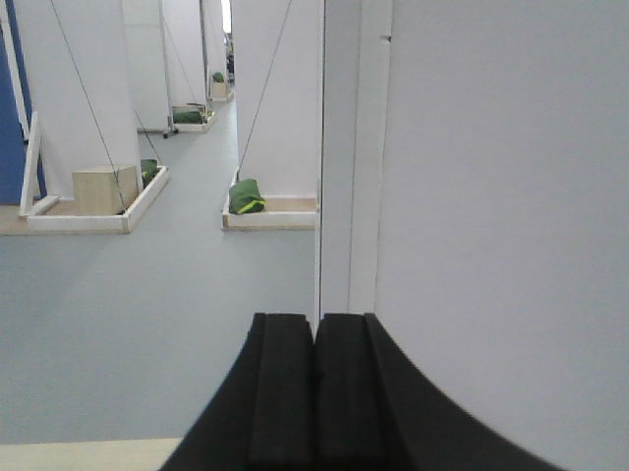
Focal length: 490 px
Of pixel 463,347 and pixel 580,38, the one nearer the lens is pixel 580,38.
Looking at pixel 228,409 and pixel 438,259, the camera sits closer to pixel 228,409.
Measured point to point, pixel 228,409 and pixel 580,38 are 50.4 cm apart.
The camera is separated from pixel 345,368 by 9.3 cm.
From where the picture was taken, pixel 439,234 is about 51.8 cm away.
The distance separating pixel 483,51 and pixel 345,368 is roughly 43.5 cm.
